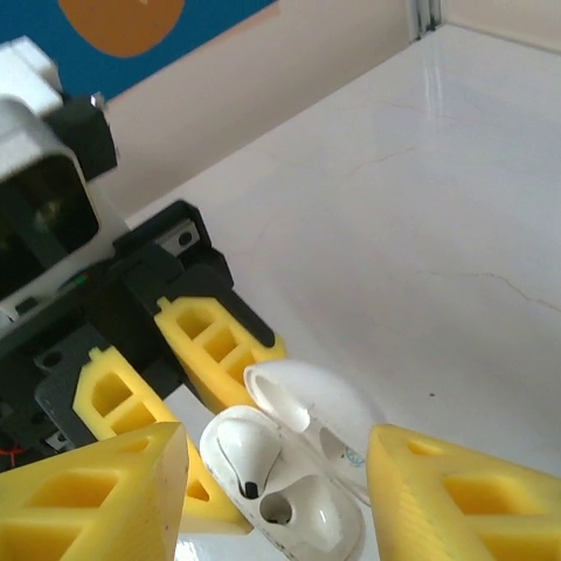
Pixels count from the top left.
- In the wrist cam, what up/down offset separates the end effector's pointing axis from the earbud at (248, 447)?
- 15mm down.
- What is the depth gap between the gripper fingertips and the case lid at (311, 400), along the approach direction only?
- 16mm.
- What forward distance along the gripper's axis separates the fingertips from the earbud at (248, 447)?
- 14mm.
